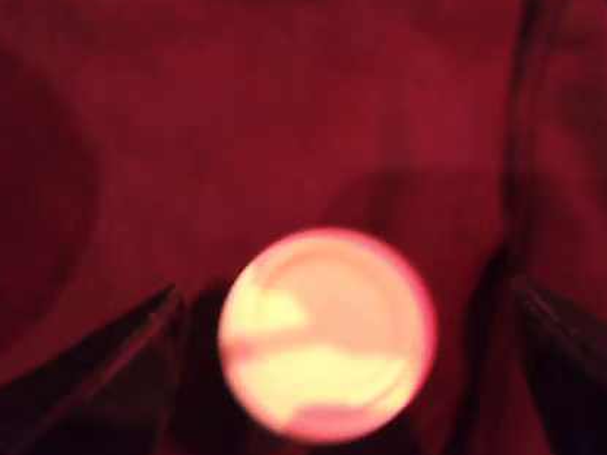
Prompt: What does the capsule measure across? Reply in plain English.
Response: Width-wise, the capsule comes in at 3.7 centimetres.

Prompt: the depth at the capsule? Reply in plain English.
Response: The distance between the lens and the capsule is 11.2 centimetres.

